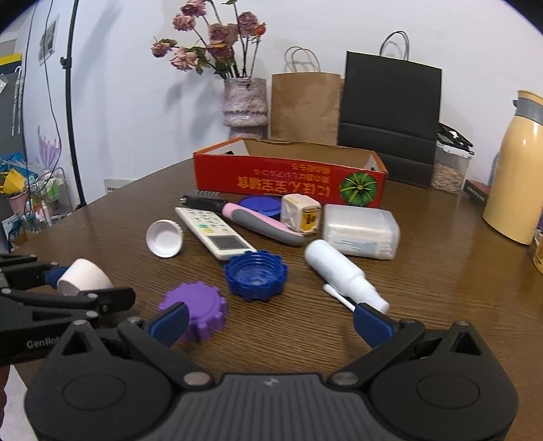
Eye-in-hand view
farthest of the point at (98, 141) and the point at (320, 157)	the point at (98, 141)
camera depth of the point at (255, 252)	24cm
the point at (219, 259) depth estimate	24cm
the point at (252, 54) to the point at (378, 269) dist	75cm
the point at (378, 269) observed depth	25cm
